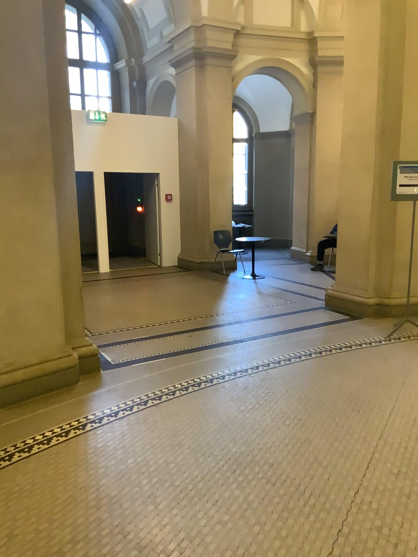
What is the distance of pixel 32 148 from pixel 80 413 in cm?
195

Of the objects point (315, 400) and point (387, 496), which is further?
point (315, 400)

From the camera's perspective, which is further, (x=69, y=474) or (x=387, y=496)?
(x=69, y=474)

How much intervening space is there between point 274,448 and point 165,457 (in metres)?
0.65

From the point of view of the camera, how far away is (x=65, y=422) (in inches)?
122

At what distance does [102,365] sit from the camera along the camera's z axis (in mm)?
4098

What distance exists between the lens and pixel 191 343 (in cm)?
466

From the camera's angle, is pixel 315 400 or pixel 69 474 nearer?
pixel 69 474

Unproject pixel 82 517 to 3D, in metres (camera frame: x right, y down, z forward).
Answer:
(-0.59, 1.16, 2.19)

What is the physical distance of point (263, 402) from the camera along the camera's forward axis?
338 centimetres

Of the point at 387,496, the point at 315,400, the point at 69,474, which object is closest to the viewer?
the point at 387,496

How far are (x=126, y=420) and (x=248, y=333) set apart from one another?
82.3 inches

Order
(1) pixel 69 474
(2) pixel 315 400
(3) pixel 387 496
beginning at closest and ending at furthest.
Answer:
(3) pixel 387 496 < (1) pixel 69 474 < (2) pixel 315 400

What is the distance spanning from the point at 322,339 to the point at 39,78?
3.45 meters

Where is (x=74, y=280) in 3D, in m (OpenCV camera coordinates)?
(-1.12, 0.07, 3.87)

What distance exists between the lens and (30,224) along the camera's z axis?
3461 millimetres

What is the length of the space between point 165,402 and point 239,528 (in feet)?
4.51

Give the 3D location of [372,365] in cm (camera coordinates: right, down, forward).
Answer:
(143, 81, 403)

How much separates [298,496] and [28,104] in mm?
3090

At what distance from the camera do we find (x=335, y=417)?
10.2ft

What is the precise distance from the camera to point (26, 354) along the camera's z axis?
354cm

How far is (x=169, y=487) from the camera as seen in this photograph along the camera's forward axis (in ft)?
7.93

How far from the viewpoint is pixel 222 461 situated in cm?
264
